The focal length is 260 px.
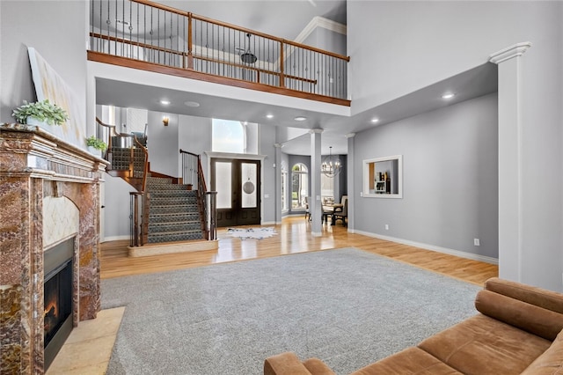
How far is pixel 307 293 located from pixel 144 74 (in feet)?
13.0

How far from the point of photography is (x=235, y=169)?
8.85m

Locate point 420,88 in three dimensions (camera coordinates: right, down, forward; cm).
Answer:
(224, -159, 412)

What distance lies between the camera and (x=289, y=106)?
5047mm

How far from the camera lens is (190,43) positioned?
4418 mm

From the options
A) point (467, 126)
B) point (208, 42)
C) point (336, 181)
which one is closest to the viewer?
point (467, 126)

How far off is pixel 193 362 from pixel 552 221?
3931mm

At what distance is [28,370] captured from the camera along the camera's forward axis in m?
1.32

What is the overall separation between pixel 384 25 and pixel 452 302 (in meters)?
4.76

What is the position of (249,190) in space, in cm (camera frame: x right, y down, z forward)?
(-113, 11, 905)

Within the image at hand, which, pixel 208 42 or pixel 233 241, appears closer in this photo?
pixel 233 241

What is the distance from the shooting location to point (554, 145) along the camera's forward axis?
2904 millimetres

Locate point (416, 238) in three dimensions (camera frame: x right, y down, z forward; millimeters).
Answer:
(2880, 1098, 5488)

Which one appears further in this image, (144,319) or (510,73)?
(510,73)

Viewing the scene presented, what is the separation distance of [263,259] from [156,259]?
6.27 feet

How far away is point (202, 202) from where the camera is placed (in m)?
6.40

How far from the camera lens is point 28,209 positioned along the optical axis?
4.25 ft

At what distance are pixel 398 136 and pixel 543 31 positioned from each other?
3.08 meters

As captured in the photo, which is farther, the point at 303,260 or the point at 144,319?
the point at 303,260

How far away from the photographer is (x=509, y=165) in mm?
3062

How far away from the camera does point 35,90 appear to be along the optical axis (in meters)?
1.84

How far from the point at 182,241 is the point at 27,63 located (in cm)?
404

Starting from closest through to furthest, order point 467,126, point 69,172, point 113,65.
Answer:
point 69,172, point 113,65, point 467,126
